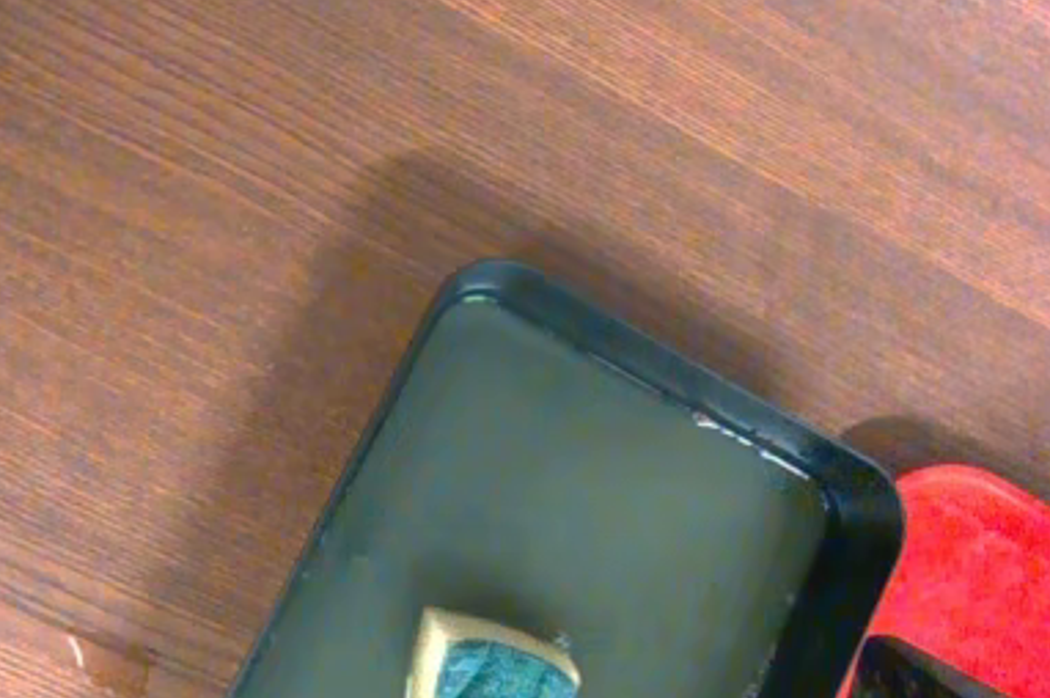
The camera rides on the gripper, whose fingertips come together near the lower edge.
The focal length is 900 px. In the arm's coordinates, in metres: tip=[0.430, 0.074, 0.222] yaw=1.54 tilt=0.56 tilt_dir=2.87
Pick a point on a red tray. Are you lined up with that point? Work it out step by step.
Red tray: pixel (1021, 597)
Where the gripper would land: (320, 529)
Error right in the image ≈ 0.286 m
Error up in the image ≈ -0.031 m
Image right, in the arm's axes = (cos(yaw), sin(yaw)) = (cos(1.54), sin(1.54)) = (0.031, 1.000)
Image up, in the arm's axes = (-sin(yaw), cos(yaw)) = (-1.000, 0.031)
Move = error right × image right + error up × image up = 0.286 × (0.031, 1.000) + (-0.031) × (-1.000, 0.031) = (0.040, 0.285) m
Goal = tip + move = (0.430, 0.074) + (0.040, 0.285) = (0.470, 0.359) m
Distance to move = √(0.040² + 0.285²) = 0.288 m
Lined up (within 0.02 m)? 0.288 ≥ 0.02, so no
